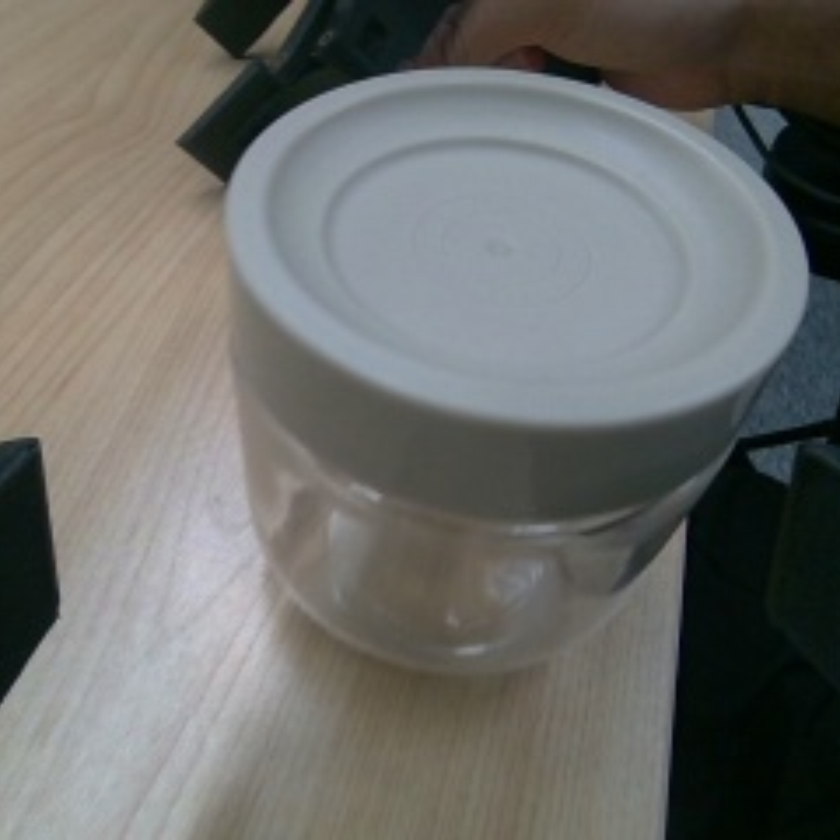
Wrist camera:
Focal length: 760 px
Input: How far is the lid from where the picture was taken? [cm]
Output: ~10.9 cm
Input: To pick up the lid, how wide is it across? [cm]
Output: ~7.2 cm
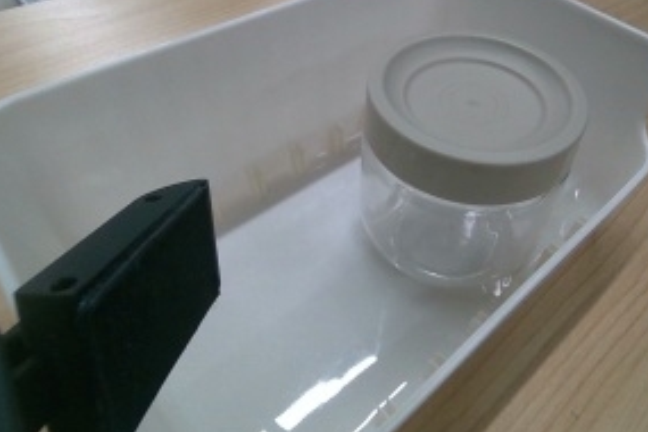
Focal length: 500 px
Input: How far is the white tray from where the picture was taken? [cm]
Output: ~20.0 cm
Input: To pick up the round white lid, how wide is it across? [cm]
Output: ~7.2 cm
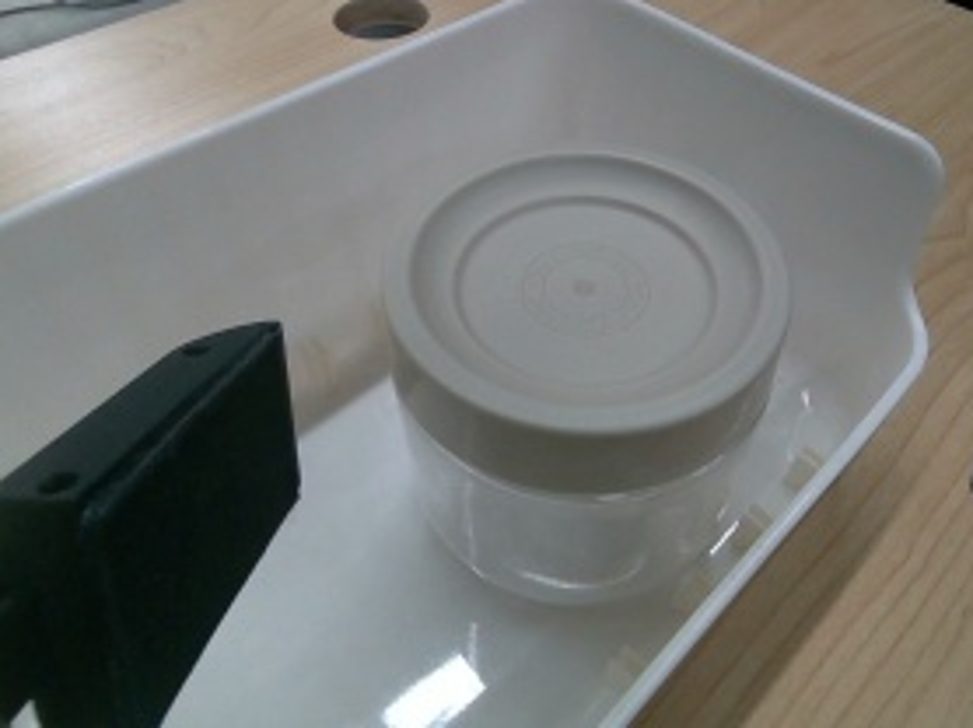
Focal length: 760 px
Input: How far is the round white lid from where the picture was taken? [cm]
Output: ~14.7 cm
